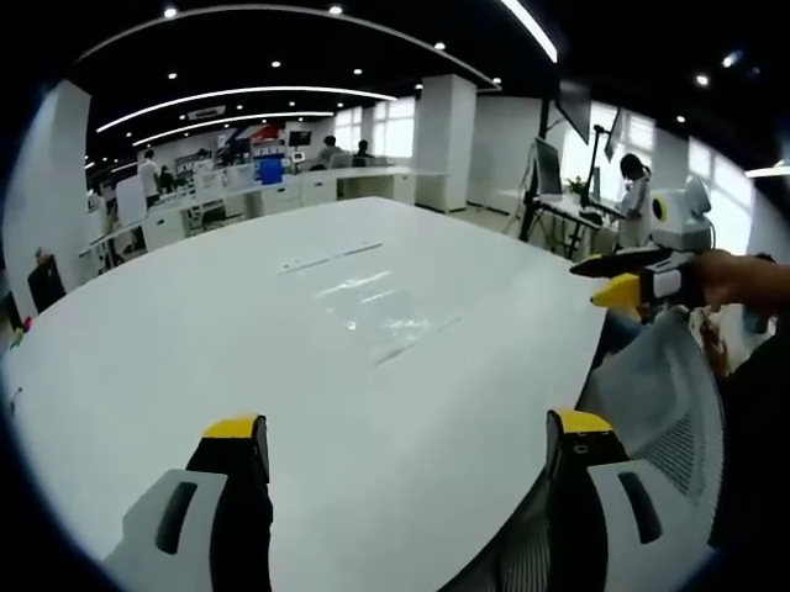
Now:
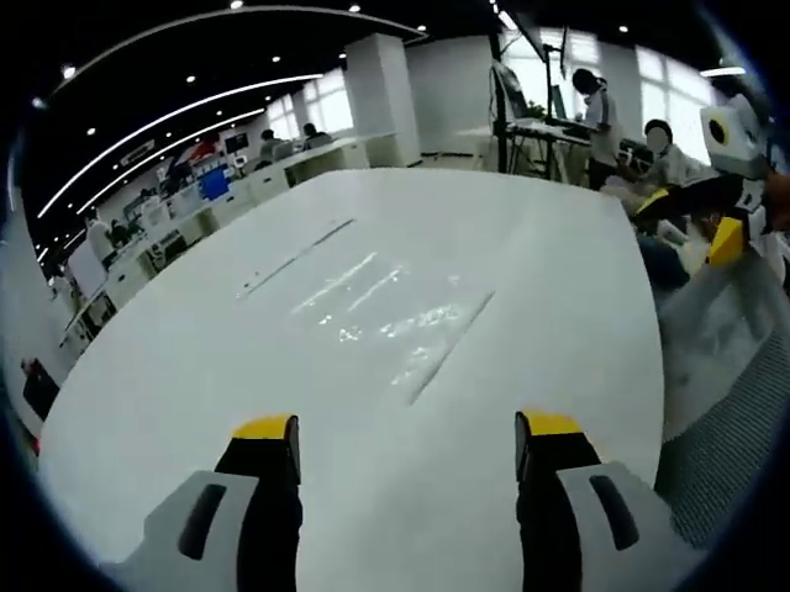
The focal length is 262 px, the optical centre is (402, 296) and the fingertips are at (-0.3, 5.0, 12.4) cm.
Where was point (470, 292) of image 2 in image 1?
[444, 315]
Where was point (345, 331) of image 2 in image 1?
[351, 321]
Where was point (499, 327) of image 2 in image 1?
[453, 340]
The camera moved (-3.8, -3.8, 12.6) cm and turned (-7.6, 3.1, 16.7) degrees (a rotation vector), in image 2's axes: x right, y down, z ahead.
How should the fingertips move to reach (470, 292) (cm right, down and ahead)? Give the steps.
In image 1: (444, 315)
Lens distortion: small
Corrected for the turn = (444, 315) rotated by (7.6, -3.1, -16.7) degrees = (428, 270)
Parallax in x = 428 - 470 = -42 px
Pixels from centre = 428 - 402 = 26 px
Depth = (focal length * move right - pixels from centre * move ahead) / parallax = (262 * (-3.8) - 26 * 12.6) / (-42) = (-995.6 - 327.6) / (-42) = -1323.2 / (-42) = 31.5 cm
Right of the camera ≈ 8.4 cm
Down from the camera ≈ -0.5 cm
Offset = (right, down, depth) - fingertips = (8.4, -0.5, 31.5) - (-0.3, 5.0, 12.4) = (8.7, -5.5, 19.1) cm
If I closed now, would that point be between the fingertips? no
